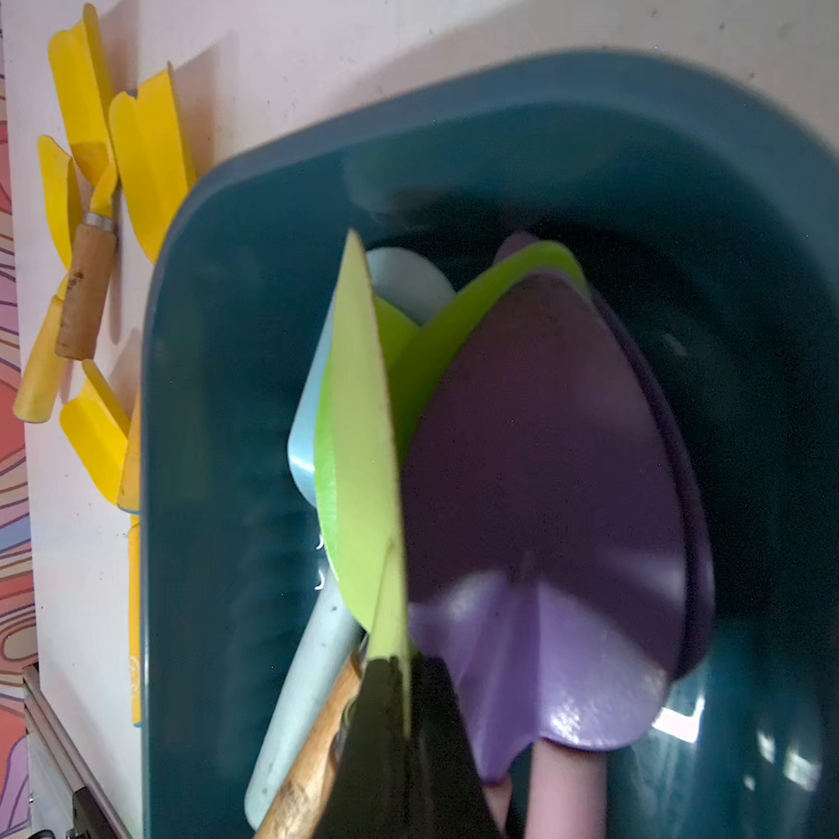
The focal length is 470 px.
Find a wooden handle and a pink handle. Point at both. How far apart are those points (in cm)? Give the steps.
Wooden handle: at (96, 242), depth ≈ 30.2 cm
Pink handle: at (566, 796), depth ≈ 11.1 cm
Difference in the image plane ≈ 30.6 cm
Depth difference = 30.2 − 11.1 = 19.1 cm
Straight-line distance = √(difference in the image plane² + depth difference²) = √(30.6² + 19.1²) = 36.1 cm
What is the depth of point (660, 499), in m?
0.089
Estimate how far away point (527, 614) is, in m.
0.106
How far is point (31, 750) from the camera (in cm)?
53.4
